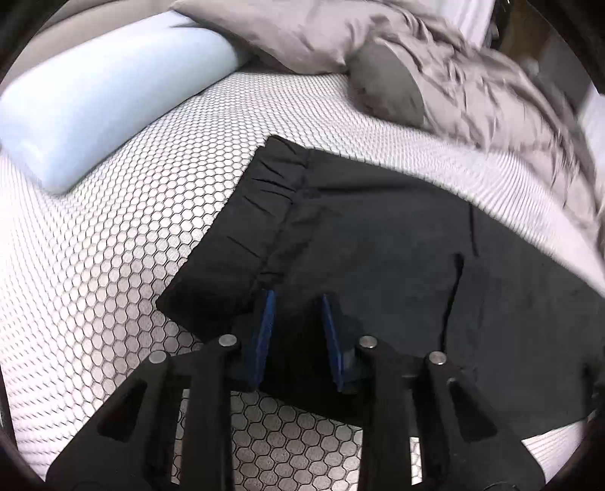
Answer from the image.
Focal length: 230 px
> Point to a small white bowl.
This photo doesn't show any small white bowl.
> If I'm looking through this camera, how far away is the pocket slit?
roughly 147 mm
